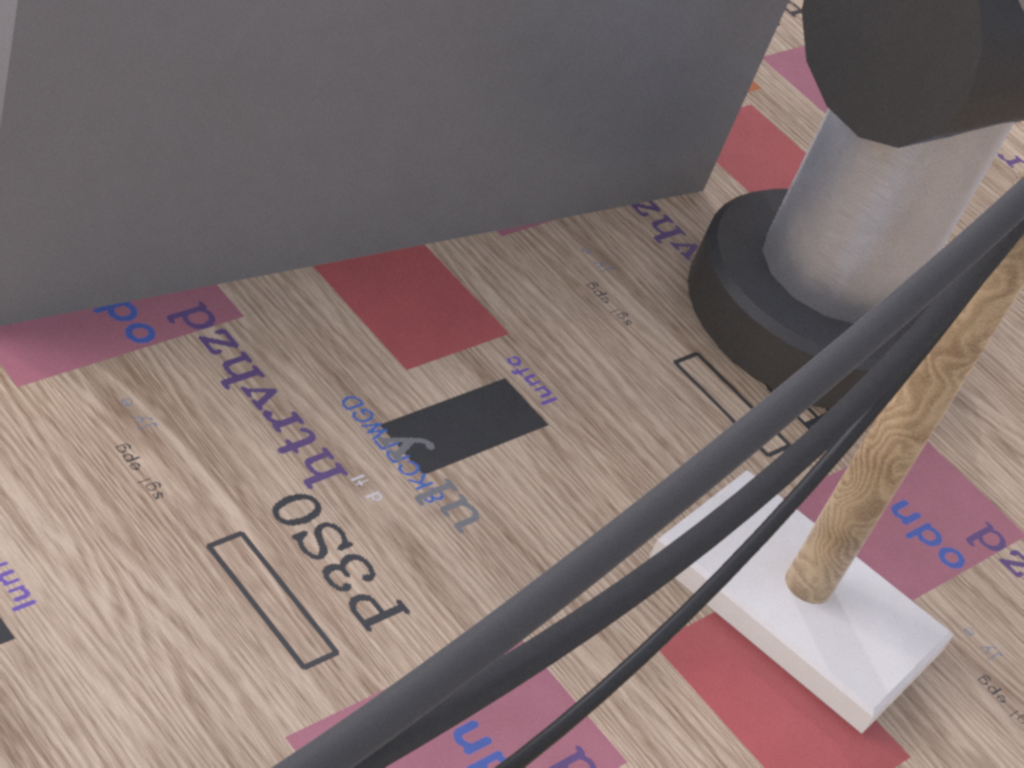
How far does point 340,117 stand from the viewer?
0.82 m

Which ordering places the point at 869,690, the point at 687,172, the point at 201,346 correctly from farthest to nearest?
the point at 687,172 > the point at 201,346 > the point at 869,690

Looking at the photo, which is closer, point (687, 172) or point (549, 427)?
point (549, 427)

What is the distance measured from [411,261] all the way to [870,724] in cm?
30.2

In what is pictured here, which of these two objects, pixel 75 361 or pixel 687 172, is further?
pixel 687 172

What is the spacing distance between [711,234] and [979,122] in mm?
162

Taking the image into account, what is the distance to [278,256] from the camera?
86.5 cm

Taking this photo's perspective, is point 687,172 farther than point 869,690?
Yes

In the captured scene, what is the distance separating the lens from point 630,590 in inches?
21.96

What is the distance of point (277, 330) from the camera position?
846 mm

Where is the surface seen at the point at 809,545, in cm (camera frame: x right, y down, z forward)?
(12.1, 6.6, 78.5)

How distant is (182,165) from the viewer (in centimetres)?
79.0

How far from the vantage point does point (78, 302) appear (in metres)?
0.81

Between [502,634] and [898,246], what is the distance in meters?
0.46

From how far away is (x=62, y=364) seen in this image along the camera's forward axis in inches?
31.26

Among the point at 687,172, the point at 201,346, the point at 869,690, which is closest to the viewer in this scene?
the point at 869,690

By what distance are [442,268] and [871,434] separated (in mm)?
248

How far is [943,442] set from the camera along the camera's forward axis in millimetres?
923

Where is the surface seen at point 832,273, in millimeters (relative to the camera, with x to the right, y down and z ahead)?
(148, -51, 895)

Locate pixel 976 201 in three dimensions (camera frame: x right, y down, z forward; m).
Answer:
(0.261, -0.103, 1.086)

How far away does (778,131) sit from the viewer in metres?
1.08

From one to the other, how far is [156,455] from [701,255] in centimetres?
29.8

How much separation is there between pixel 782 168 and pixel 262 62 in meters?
0.37
